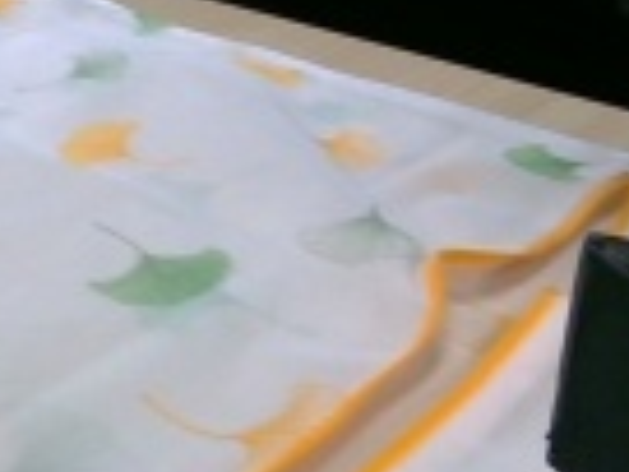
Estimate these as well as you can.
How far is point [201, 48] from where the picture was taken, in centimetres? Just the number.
57

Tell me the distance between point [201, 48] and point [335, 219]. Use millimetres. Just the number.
204

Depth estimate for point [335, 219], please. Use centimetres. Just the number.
41

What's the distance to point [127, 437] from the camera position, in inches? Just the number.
11

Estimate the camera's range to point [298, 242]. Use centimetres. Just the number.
39

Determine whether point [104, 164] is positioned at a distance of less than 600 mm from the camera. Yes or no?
yes

